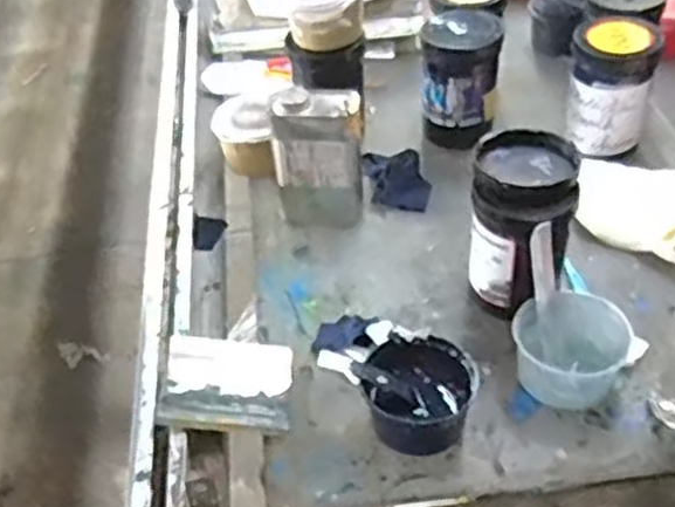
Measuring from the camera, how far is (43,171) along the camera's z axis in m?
2.41

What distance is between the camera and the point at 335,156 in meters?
1.02

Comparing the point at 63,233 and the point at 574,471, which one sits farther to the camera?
the point at 63,233

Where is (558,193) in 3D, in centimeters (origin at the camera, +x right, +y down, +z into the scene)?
(22.9, -6.2, 88.0)

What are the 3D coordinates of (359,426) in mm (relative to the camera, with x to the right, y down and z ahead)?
(23, 179, 864)

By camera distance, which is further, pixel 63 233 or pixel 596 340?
pixel 63 233

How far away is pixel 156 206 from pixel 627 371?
62.7 cm

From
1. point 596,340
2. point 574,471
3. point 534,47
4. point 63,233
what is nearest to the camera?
point 574,471

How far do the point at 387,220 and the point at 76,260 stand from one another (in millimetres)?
1270

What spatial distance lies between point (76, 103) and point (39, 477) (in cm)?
130.8

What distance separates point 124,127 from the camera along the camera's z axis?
7.962 ft

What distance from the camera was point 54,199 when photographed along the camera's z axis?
2.32m

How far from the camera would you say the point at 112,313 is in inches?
77.95

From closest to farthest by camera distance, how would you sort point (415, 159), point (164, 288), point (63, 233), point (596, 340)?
point (596, 340) → point (164, 288) → point (415, 159) → point (63, 233)

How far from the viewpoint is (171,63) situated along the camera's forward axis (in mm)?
1384

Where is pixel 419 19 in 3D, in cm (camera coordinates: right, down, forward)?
(13.0, -37.3, 134.4)

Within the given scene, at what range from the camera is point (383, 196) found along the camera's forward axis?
1116 millimetres

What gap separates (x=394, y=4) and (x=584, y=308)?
2.180ft

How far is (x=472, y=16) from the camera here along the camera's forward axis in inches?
44.75

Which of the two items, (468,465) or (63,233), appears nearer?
(468,465)

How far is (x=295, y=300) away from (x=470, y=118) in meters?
0.36

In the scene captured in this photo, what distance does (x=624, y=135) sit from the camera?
1.12 m

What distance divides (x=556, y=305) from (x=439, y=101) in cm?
37.1
